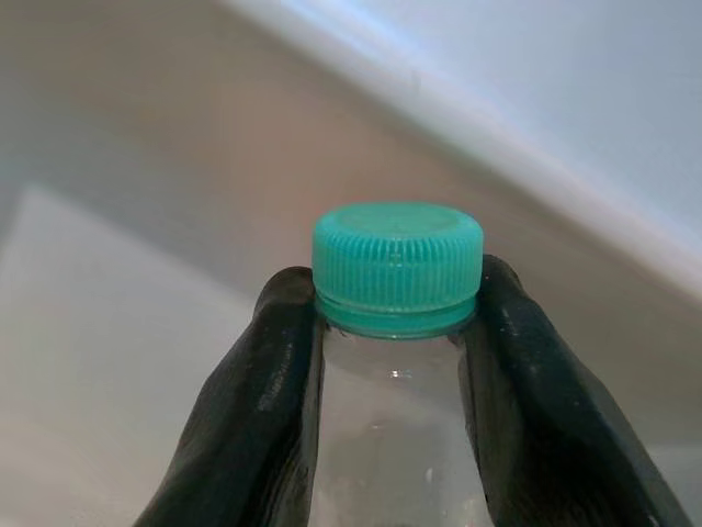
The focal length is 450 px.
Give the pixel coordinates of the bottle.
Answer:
(395, 440)

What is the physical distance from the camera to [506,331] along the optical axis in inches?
2.69

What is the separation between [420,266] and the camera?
6.7cm

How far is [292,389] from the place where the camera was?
60 millimetres

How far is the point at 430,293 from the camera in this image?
0.069 metres

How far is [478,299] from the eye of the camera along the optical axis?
0.259 ft

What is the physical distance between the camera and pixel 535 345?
6.5 cm

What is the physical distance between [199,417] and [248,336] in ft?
0.045

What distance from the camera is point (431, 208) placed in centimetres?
8.4

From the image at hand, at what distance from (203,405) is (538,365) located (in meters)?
0.047

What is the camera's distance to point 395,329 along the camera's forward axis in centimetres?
7.1

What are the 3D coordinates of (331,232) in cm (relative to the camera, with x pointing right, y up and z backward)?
(-0.3, 0.5, -7.3)

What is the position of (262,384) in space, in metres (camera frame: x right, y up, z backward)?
(-0.012, -0.017, -0.061)
